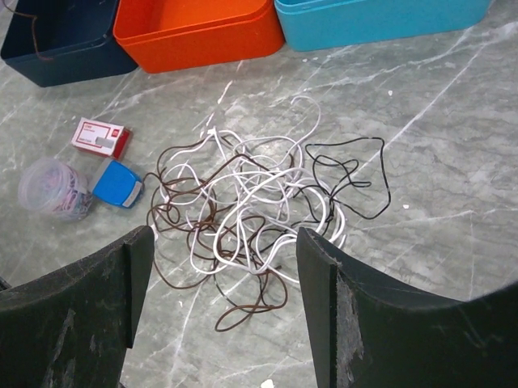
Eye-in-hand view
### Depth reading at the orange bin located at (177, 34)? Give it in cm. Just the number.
36.2

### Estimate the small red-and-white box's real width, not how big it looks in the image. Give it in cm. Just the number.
3.9

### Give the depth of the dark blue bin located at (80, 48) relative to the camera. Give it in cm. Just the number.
40.8

